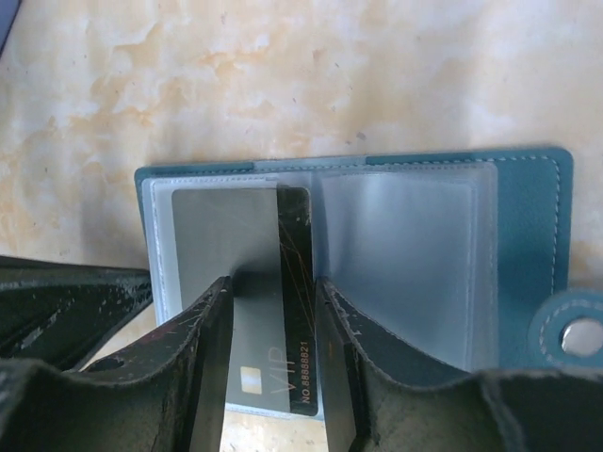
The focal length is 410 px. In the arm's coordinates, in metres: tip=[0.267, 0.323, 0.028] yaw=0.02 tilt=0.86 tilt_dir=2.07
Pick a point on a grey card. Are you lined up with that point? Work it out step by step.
Grey card: at (223, 235)
Going straight down, the gripper lands at: (275, 284)
Offset right in the image ≈ -0.021 m
Offset up in the image ≈ 0.016 m
Image right, in the arm's axes = (cos(yaw), sin(yaw)) = (cos(0.02), sin(0.02)) = (1.000, 0.020)
Image up, in the arm's axes = (-sin(yaw), cos(yaw)) = (-0.020, 1.000)
Move = offset right × image right + offset up × image up = -0.021 × (1.000, 0.020) + 0.016 × (-0.020, 1.000) = (-0.021, 0.016) m
New position = tip + move = (0.267, 0.323) + (-0.021, 0.016) = (0.246, 0.339) m
Distance to move = √((-0.021)² + 0.016²) = 0.026 m
Lined up (within 0.02 m)? 0.026 ≥ 0.02, so no
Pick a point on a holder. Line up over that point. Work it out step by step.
Holder: at (526, 217)
Going straight down, the gripper lands at: (275, 284)
Offset right in the image ≈ 0.079 m
Offset up in the image ≈ 0.027 m
Image right, in the arm's axes = (cos(yaw), sin(yaw)) = (cos(0.02), sin(0.02)) = (1.000, 0.020)
Image up, in the arm's axes = (-sin(yaw), cos(yaw)) = (-0.020, 1.000)
Move = offset right × image right + offset up × image up = 0.079 × (1.000, 0.020) + 0.027 × (-0.020, 1.000) = (0.078, 0.029) m
New position = tip + move = (0.267, 0.323) + (0.078, 0.029) = (0.345, 0.352) m
Distance to move = √(0.078² + 0.029²) = 0.083 m
Lined up before moving (within 0.02 m)? 0.083 ≥ 0.02, so no
